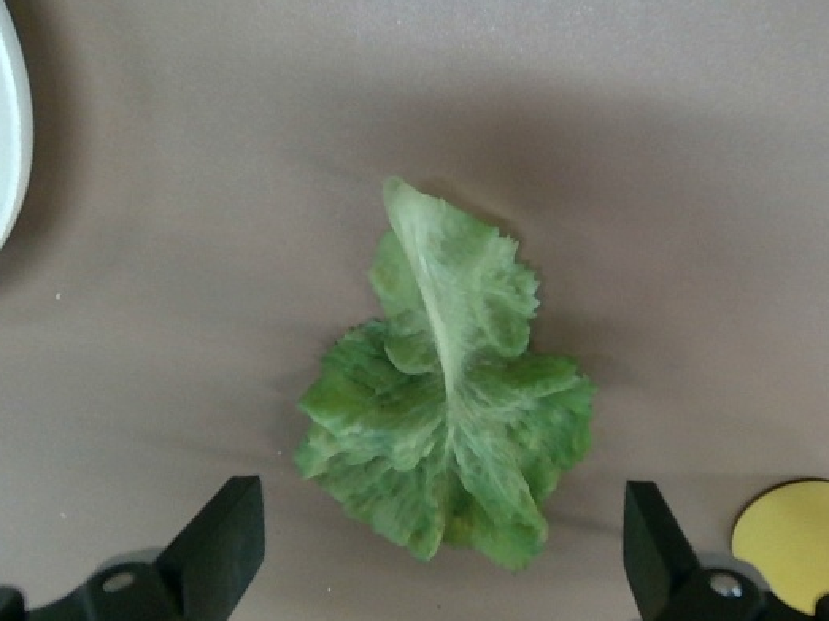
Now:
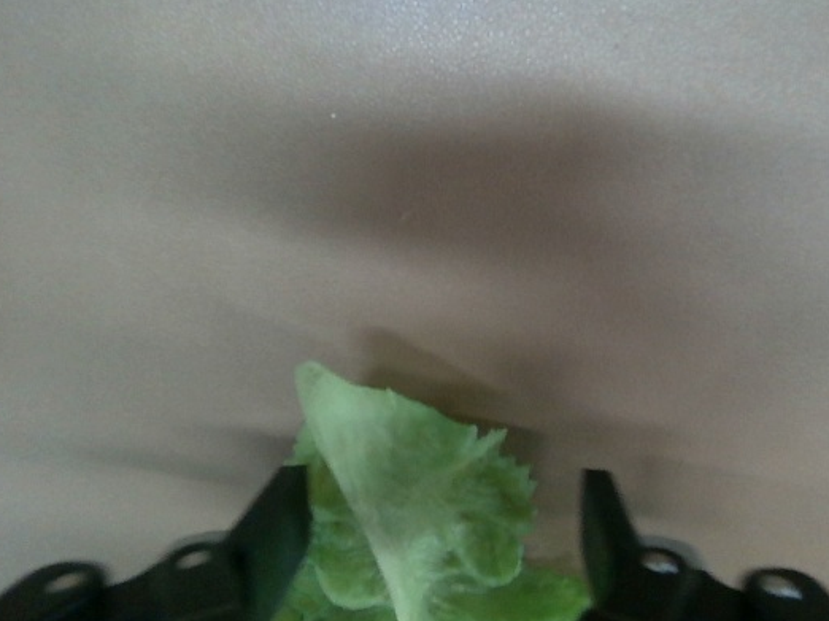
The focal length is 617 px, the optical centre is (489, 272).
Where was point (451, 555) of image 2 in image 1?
[481, 330]
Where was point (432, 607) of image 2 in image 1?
[467, 371]
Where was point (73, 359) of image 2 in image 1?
[215, 205]
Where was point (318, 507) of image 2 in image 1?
[387, 303]
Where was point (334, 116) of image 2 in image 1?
[398, 24]
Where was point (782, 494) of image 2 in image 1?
[712, 296]
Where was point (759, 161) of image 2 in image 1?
[688, 49]
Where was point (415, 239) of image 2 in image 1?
[453, 110]
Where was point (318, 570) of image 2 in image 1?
[387, 351]
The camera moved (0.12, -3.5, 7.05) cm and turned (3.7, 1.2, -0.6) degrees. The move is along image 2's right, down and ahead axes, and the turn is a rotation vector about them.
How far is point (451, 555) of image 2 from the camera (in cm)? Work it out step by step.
In image 1: (481, 330)
Lens distortion: small
Without the rotation = (481, 330) rotated by (-3.7, -1.2, 0.6) degrees = (467, 370)
Shift in y = 370 - 555 = -185 px
Pixels from centre = 370 - 272 = 98 px
Depth = (focal length · move down - pixels from centre · move ahead) / shift = (617 · (-3.5) - 98 · 7.05) / (-185) = (-2159.5 - 690.9) / (-185) = -2850.4 / (-185) = 15.4 cm
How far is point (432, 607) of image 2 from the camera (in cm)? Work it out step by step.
In image 1: (467, 371)
Lens distortion: small
Without the rotation = (467, 371) rotated by (-3.7, -1.2, 0.6) degrees = (452, 412)
Shift in y = 412 - 607 = -195 px
Pixels from centre = 412 - 272 = 140 px
Depth = (focal length · move down - pixels from centre · move ahead) / shift = (617 · (-3.5) - 140 · 7.05) / (-195) = (-2159.5 - 987) / (-195) = -3146.5 / (-195) = 16.1 cm
